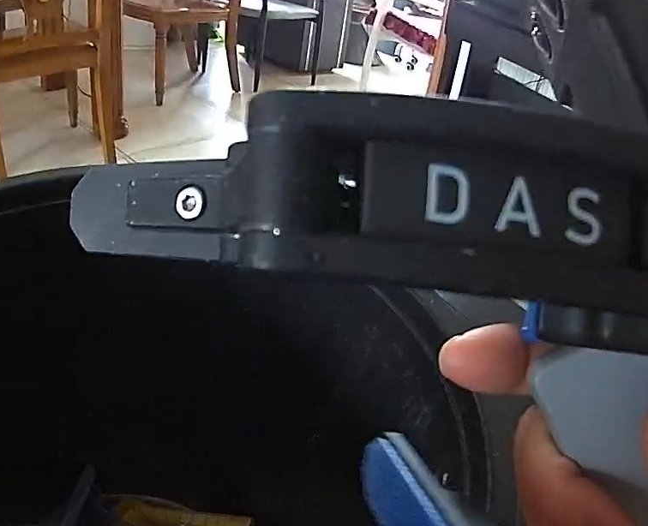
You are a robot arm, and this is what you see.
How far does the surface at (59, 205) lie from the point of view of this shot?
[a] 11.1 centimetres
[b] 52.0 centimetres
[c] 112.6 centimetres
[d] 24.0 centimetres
d

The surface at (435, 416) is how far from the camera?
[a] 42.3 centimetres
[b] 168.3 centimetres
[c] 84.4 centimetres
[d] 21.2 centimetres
d

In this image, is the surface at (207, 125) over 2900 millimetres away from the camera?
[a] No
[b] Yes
a

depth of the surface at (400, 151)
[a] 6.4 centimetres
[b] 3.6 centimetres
a

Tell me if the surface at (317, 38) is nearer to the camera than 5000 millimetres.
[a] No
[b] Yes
b

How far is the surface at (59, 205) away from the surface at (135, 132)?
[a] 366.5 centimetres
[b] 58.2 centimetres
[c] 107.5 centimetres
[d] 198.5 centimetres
d

